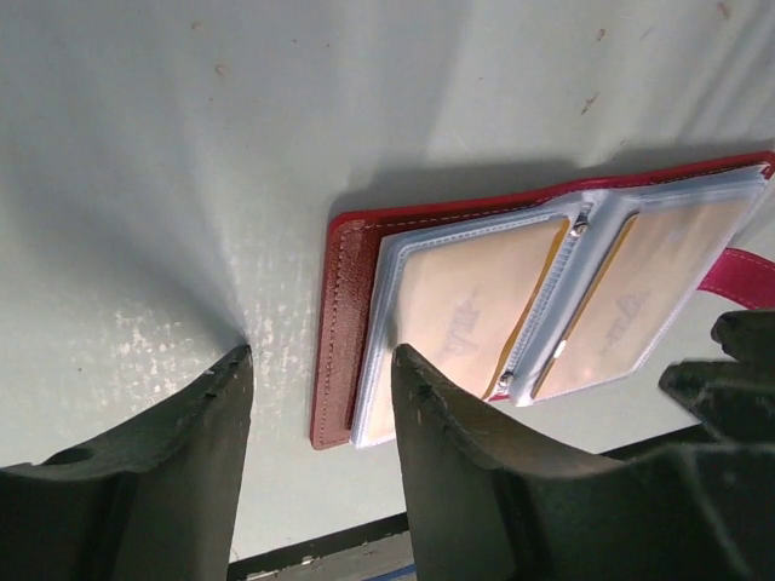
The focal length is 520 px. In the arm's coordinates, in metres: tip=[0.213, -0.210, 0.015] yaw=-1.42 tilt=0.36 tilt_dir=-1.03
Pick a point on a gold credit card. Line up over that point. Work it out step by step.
Gold credit card: pixel (671, 239)
Spot straight below the gripper: (308, 338)
Error right in the image ≈ 0.119 m
Error up in the image ≈ 0.014 m
Image right, in the arm's axes = (cos(yaw), sin(yaw)) = (cos(-1.42), sin(-1.42)) = (0.150, -0.989)
Image up, in the arm's axes = (-sin(yaw), cos(yaw)) = (0.989, 0.150)
Move = error right × image right + error up × image up = 0.119 × (0.150, -0.989) + 0.014 × (0.989, 0.150) = (0.032, -0.116) m
Target = tip + move = (0.213, -0.210) + (0.032, -0.116) = (0.245, -0.326) m
Length of the move = √(0.032² + (-0.116)²) = 0.120 m
Lined up before the move (within 0.02 m)? 0.120 ≥ 0.02, so no
